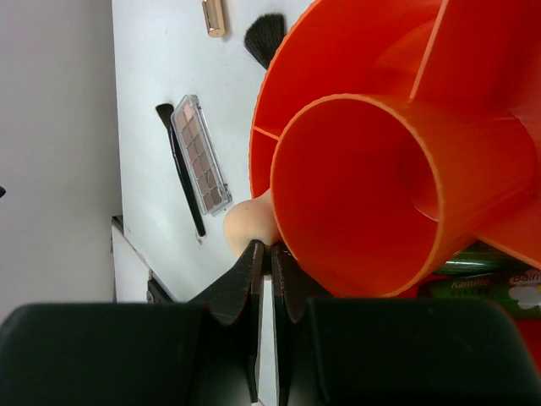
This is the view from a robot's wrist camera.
[request] Poking the green tube at (516, 291) so it drifts away from the thick black brush at (264, 37): left or right side, as the camera sees it?
[reply] left
[request] Which wording, farther from or closer to, turns 'the thick black brush at (264, 37) is ___ the lens than the green tube at (516, 291)' into a correct statement?
[reply] farther from
[request] To push the thick black brush at (264, 37) toward the green tube at (516, 291), should I put my hand on the right or left side of the thick black brush at (264, 37), as seen from the camera?
[reply] left
[request] Suppose a radar at the camera lens pinged once. Would the echo off the thick black brush at (264, 37) arrive after the echo off the green tube at (516, 291)?
[reply] yes
